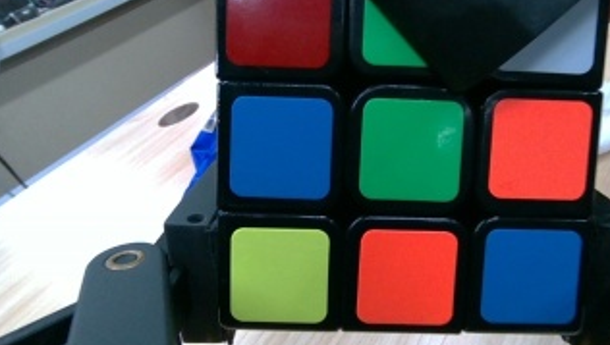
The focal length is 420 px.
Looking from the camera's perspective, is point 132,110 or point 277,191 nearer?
point 277,191

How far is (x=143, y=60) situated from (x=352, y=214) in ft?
5.742

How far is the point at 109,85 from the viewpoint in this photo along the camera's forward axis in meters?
1.563

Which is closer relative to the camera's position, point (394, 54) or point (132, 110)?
point (394, 54)

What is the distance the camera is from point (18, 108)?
1369 millimetres

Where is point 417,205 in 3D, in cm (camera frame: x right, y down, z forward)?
(1.9, 0.6, 7.0)

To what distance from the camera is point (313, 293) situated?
7.4 cm

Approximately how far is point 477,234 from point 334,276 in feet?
0.084

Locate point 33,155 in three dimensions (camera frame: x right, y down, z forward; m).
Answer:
(-0.868, -0.056, 1.411)

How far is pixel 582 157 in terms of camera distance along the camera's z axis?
65 mm

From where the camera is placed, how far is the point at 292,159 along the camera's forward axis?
0.231 ft

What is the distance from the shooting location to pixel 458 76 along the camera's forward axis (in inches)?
2.86

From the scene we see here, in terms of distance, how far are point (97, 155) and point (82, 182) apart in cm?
5.3

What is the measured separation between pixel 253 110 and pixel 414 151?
0.027 meters

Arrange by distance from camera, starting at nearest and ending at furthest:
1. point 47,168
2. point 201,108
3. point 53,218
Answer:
point 53,218 < point 201,108 < point 47,168

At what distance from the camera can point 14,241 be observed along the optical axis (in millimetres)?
369

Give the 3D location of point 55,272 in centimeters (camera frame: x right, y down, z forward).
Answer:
(-17.5, 7.1, 30.8)

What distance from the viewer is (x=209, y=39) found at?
1.852m

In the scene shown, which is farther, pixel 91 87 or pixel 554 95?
pixel 91 87

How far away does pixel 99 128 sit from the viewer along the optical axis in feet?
5.099

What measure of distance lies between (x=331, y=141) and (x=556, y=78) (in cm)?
3.7

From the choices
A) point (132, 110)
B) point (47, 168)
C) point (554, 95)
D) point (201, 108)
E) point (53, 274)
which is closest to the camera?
point (554, 95)
